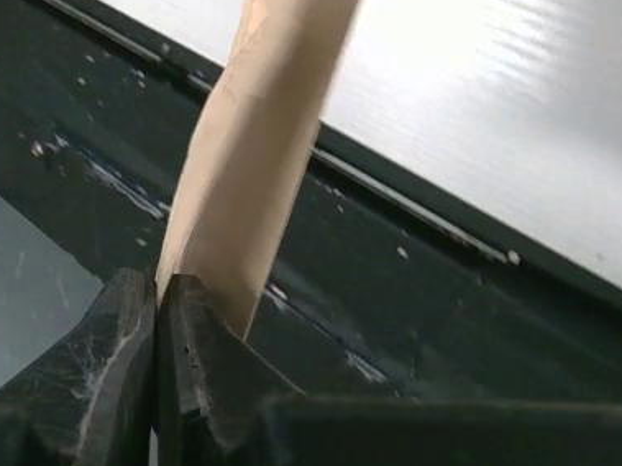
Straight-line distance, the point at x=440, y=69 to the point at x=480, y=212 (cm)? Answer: 5.0 cm
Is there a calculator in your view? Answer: No, there is no calculator in view.
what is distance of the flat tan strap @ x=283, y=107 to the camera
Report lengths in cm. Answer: 13.6 cm
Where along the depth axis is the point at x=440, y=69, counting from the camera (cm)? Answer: 24.0 cm
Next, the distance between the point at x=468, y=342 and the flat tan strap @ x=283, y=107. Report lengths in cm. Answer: 16.0 cm
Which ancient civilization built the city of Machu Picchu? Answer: The Inca
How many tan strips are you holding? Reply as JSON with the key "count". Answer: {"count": 1}
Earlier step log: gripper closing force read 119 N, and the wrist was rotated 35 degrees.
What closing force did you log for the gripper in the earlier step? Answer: The logged gripper closing force was 119 N.
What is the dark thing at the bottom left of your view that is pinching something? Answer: Your gripper's jaws
